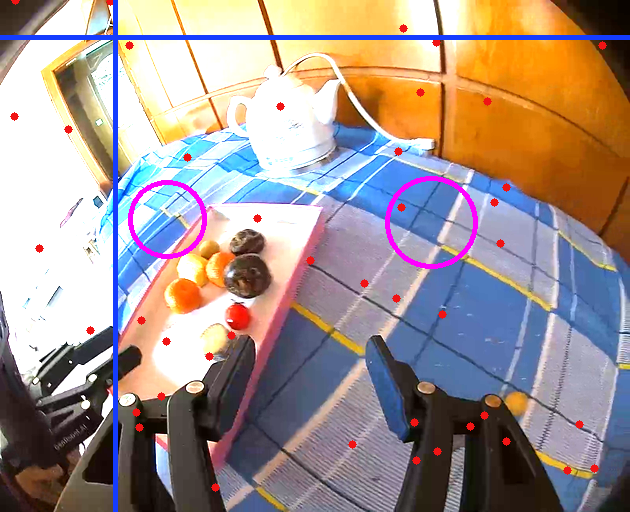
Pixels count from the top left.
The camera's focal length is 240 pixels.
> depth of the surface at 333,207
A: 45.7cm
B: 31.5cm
B
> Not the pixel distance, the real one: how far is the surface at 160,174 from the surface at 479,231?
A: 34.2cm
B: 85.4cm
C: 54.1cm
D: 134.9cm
B
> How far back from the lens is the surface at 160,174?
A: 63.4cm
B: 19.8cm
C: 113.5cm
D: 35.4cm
A
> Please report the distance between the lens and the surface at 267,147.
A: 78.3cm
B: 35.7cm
B
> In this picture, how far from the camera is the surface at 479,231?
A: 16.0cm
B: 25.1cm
B
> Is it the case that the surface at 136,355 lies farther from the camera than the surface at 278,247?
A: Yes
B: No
B
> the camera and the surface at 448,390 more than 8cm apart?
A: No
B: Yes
B
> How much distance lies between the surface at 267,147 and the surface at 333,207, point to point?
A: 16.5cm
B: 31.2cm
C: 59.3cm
A
